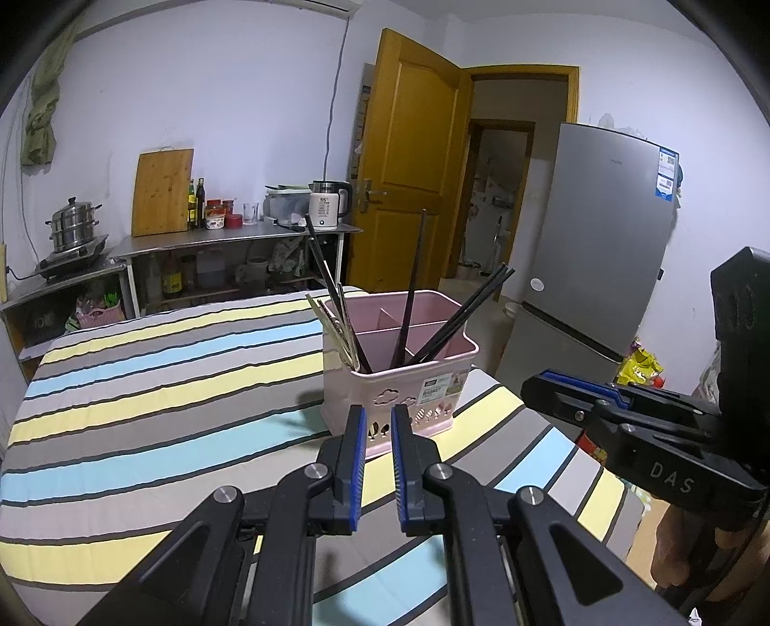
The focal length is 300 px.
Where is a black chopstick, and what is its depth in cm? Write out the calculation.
Pixel: (442, 337)
Endpoints: (418, 363), (505, 271)
Size in the image = sqrt((505 - 418)^2 + (363 - 271)^2) = 127 px
True size: about 11.8 cm
Distance = focal length * true size / size in the image = 300 * 11.8 / 127 = 27.9 cm
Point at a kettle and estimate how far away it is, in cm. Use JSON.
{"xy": [327, 207], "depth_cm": 127.4}
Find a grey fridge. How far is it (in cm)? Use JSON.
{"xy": [608, 222], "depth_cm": 74.3}
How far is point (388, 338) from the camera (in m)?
0.296
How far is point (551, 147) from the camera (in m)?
2.064
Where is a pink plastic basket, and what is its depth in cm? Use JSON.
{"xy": [429, 387], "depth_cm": 29.1}
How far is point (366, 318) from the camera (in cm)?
32.9
